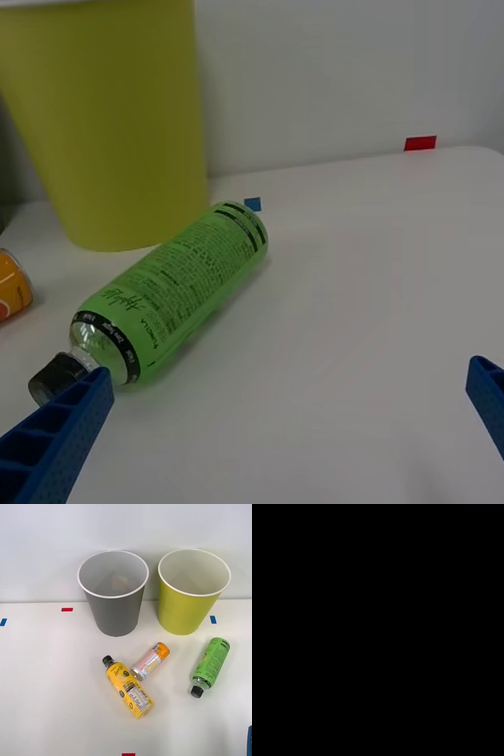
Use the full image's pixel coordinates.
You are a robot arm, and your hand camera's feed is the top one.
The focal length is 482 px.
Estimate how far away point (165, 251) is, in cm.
33.9
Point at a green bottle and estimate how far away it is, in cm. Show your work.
Pixel: (170, 294)
Opposite edges: (115, 277), (182, 344)
Apparent span = √((182 - 115)² + (344 - 277)²) = 95 px
Real span ≈ 6.3 cm
Distance from the camera = focal length · real span / apparent span = 482 · 6.3 / 95 = 32.0 cm
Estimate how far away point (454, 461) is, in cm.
24.8
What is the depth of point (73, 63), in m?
0.377
